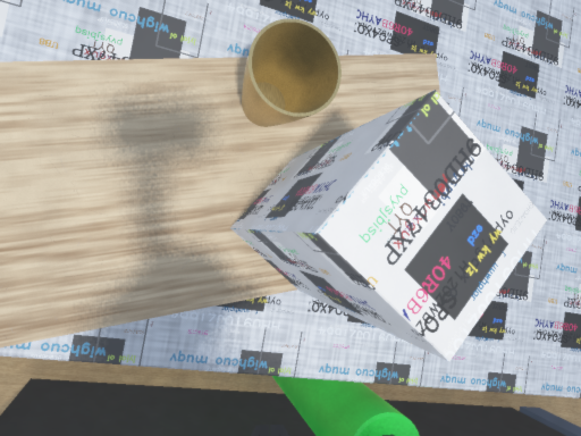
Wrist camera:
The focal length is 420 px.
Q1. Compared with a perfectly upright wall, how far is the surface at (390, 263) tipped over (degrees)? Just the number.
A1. 90

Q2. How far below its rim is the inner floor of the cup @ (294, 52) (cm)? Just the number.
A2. 10

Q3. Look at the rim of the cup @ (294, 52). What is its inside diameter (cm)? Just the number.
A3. 7

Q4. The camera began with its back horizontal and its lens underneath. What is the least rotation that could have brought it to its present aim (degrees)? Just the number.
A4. 17

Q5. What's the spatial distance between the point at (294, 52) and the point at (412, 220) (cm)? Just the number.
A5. 23

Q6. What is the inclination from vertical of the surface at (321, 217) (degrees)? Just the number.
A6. 1

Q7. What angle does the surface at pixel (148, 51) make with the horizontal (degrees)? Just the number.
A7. 0

